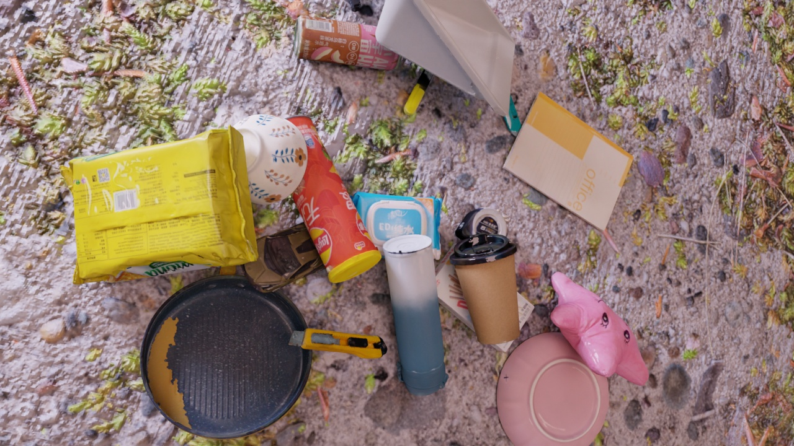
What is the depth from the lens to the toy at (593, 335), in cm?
83.5
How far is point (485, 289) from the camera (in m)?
0.741
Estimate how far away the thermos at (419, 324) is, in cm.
75.8
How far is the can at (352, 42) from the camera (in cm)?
79.7
